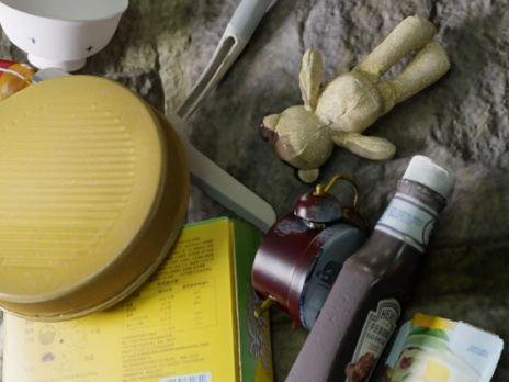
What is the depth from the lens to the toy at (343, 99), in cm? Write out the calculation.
Edges: (259, 128), (450, 66)
Physical size across the view ≈ 15.5 cm
Apparent size = √((450 − 259)² + (128 − 66)²) = 201 px
Focal length ≈ 1010 px
Depth = focal length × physical size / apparent size = 1010 × 15.5 / 201 = 77.9 cm
